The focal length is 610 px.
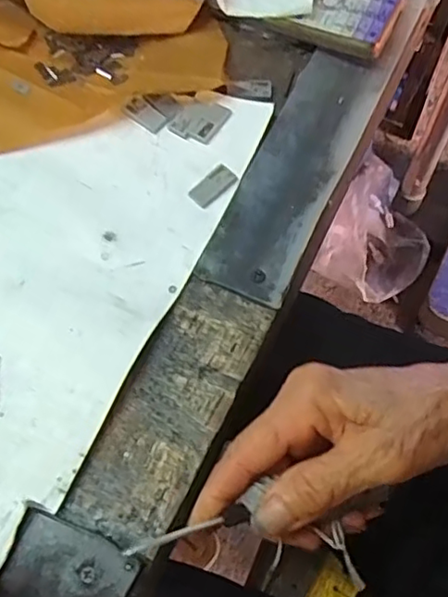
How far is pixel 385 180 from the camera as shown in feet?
3.789

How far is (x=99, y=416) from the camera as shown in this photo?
0.298 meters

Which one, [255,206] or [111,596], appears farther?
[255,206]

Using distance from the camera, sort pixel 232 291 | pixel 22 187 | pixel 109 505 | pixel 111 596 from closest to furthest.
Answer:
pixel 111 596
pixel 109 505
pixel 232 291
pixel 22 187

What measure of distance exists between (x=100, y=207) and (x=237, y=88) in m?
0.122

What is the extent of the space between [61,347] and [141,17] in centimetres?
23.9

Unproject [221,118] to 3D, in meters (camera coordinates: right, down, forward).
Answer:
(-0.001, -0.111, 0.389)

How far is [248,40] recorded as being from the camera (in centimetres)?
42.5

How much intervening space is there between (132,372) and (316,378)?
109mm

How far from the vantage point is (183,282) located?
33.8 cm

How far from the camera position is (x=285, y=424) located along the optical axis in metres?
0.245

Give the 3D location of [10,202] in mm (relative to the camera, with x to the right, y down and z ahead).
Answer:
(-123, -55, 367)

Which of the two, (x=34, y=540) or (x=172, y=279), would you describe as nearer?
(x=34, y=540)

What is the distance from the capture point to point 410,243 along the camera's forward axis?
1058 millimetres

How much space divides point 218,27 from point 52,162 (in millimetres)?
155

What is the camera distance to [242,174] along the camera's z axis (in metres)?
0.369

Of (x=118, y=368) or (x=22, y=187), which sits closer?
(x=118, y=368)

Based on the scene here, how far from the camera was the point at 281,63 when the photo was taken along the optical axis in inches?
16.64

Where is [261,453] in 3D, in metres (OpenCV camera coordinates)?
(0.016, 0.064, 0.248)

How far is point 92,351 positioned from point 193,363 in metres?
0.052

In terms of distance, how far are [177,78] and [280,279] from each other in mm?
161

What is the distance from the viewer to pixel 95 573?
260 mm

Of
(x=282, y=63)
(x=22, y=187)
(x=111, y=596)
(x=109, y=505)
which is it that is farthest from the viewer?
(x=282, y=63)
